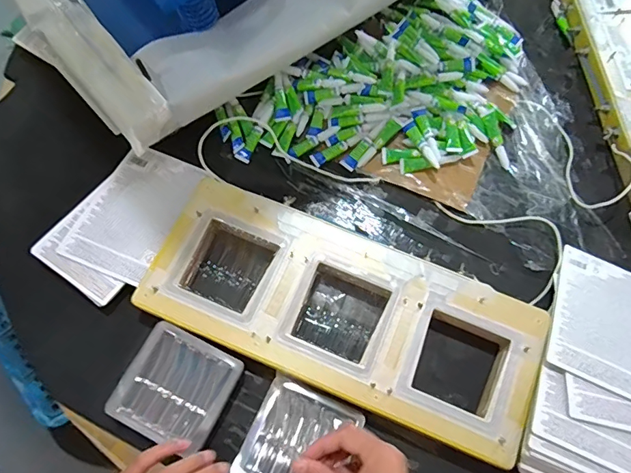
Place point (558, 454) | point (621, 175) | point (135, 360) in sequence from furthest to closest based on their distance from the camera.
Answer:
1. point (621, 175)
2. point (135, 360)
3. point (558, 454)

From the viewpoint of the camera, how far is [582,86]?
63.1 centimetres

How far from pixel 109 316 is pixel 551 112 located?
623 mm

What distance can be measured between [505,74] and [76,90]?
22.24 inches

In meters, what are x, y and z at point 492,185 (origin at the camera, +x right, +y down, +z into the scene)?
(0.228, -0.065, 0.575)

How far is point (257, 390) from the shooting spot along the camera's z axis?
1.646 feet

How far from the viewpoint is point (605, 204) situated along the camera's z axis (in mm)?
529

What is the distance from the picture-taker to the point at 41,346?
21.44 inches

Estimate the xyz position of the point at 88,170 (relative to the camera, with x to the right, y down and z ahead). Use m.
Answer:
(-0.280, -0.081, 0.580)

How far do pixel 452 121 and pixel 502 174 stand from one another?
9.5 centimetres

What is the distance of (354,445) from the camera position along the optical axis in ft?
1.222

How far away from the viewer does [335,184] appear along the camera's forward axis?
58.3cm

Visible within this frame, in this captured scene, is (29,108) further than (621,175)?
Yes

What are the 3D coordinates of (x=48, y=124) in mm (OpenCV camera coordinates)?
(-341, -143, 603)

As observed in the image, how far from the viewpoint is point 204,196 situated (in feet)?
1.769

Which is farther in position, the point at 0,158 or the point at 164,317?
the point at 0,158

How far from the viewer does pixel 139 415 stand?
1.539 feet

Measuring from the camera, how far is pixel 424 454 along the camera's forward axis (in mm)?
475

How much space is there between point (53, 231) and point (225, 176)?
0.210m

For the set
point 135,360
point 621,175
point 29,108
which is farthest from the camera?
point 29,108

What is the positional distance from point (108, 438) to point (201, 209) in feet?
0.884

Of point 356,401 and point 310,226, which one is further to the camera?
point 310,226

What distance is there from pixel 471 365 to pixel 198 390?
0.974ft
